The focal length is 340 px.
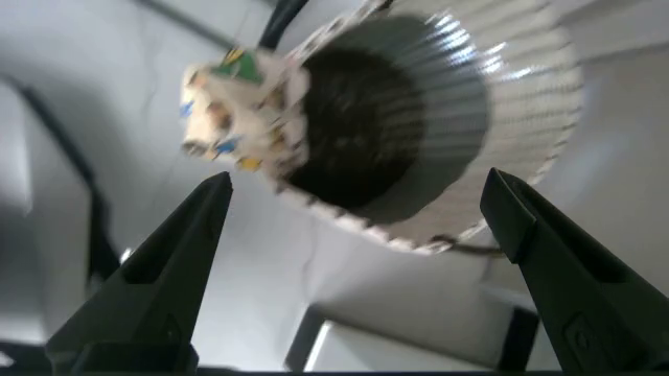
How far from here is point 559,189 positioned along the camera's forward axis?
102.2 centimetres

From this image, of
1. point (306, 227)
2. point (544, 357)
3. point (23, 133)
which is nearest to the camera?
point (23, 133)

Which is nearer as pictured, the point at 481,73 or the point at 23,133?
the point at 23,133

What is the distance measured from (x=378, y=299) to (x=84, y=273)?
0.703m

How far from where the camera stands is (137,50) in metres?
0.643

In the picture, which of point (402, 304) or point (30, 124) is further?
point (402, 304)

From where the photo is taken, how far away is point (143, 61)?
0.649 meters

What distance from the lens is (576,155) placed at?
3.338 ft

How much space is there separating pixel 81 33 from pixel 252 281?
1.927ft

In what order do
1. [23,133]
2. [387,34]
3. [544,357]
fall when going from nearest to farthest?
[23,133] → [387,34] → [544,357]

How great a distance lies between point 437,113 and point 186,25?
21.83 inches

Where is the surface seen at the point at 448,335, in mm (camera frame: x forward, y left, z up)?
(1059, -370, -476)

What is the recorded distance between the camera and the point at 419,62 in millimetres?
674

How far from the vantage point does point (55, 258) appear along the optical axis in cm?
41.1

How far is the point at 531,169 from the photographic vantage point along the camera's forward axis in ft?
1.639

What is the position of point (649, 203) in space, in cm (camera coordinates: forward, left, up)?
(84.0, -80.2, -4.6)

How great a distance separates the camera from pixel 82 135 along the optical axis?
0.614 metres

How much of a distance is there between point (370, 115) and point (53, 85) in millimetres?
652

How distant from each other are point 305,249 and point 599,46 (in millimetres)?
929

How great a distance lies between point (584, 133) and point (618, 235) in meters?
0.329

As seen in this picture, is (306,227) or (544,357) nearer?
(306,227)

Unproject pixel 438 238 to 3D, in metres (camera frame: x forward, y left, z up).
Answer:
(0.418, -0.132, -0.066)

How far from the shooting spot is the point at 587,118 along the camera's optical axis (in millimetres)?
1026
